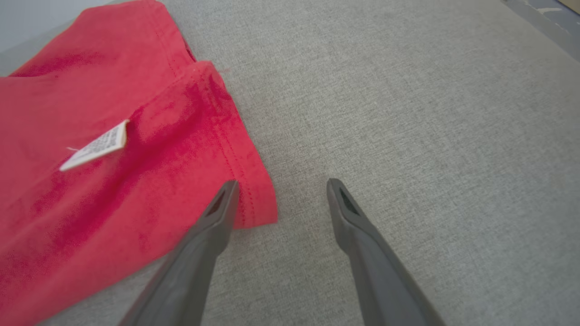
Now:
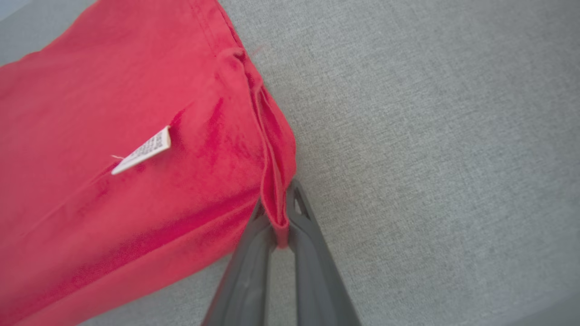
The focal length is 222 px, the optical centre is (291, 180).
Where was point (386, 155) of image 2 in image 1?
[391, 234]
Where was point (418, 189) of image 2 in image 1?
[429, 273]
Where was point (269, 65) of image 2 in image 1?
[264, 134]
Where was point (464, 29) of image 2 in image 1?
[457, 101]
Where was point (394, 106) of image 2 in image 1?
[396, 180]
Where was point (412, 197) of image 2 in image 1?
[423, 283]
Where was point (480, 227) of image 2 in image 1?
[496, 314]
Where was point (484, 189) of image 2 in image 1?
[495, 271]
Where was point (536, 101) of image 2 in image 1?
[536, 174]
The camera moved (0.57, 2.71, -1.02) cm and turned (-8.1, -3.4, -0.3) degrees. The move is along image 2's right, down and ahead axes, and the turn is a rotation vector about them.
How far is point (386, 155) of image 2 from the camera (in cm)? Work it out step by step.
In image 1: (391, 234)
Lens distortion: small
Corrected for the turn = (391, 234) rotated by (8.1, 3.4, 0.3) degrees = (404, 203)
Shift in y = 203 - 155 = 48 px
Pixels from centre = 203 - 180 = 23 px
Depth = (focal length · move down - pixels from centre · move ahead) / shift = (222 · 2.71 - 23 · (-1.02)) / 48 = (601.62 - (-23.46)) / 48 = 625.08 / 48 = 13.0 cm
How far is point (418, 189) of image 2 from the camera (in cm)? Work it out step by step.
In image 1: (429, 273)
Lens distortion: small
Corrected for the turn = (429, 273) rotated by (8.1, 3.4, 0.3) degrees = (440, 241)
Shift in y = 241 - 189 = 52 px
Pixels from centre = 241 - 180 = 61 px
Depth = (focal length · move down - pixels from centre · move ahead) / shift = (222 · 2.71 - 61 · (-1.02)) / 52 = (601.62 - (-62.22)) / 52 = 663.84 / 52 = 12.8 cm
